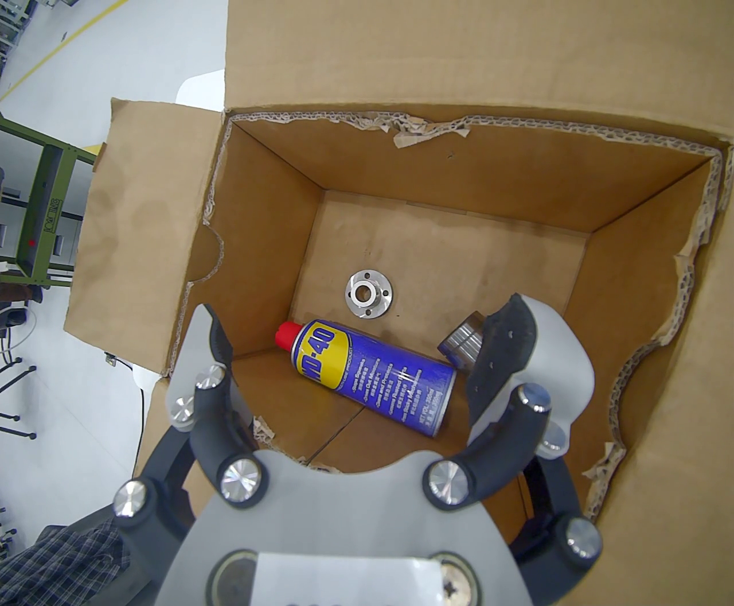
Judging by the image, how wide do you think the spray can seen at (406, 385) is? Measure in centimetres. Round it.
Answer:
6
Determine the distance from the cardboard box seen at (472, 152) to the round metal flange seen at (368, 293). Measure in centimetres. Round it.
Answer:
19
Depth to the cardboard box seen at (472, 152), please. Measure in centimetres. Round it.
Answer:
16
